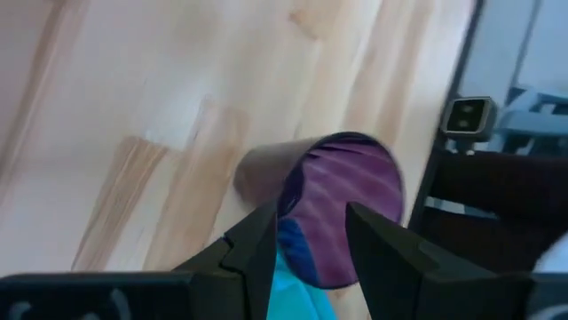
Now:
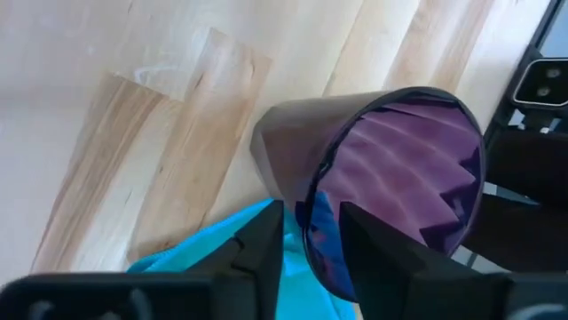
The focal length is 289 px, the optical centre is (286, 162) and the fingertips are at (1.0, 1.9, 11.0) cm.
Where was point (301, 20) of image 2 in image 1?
[271, 85]
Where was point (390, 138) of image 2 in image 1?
[342, 170]
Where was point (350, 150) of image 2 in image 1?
[314, 183]
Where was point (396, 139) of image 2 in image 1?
[346, 171]
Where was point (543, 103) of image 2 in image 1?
[464, 132]
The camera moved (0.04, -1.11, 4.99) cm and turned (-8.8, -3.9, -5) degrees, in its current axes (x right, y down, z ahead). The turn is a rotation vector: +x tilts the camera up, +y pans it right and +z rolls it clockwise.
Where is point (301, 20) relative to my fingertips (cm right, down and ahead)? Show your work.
In image 1: (271, 85)
Lens distortion: small, but there's too little parallax to triangulate reliably
Depth by eye ≈ 19.0 cm
Right of the camera ≈ 1.0 cm
Down from the camera ≈ -9.5 cm
From the fingertips = (right, down, depth) - fingertips = (1.0, -9.5, 19.0) - (1.0, 1.9, 11.0) = (0.0, -11.4, 8.0) cm
If I closed now, would that point be between the fingertips? no
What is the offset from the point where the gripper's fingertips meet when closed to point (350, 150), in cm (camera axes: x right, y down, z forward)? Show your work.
In image 1: (314, 183)
Lens distortion: small, but there's too little parallax to triangulate reliably
Depth by eye ≈ 14.3 cm
Right of the camera = (x - centre x) · depth / focal length = (350 - 286) · 14.3 / 289 = 3.2 cm
Down from the camera = (y - centre y) · depth / focal length = (150 - 162) · 14.3 / 289 = -0.6 cm
From the fingertips = (right, down, depth) - fingertips = (3.2, -0.6, 14.3) - (1.0, 1.9, 11.0) = (2.2, -2.5, 3.3) cm
If I closed now, would that point be between the fingertips? no
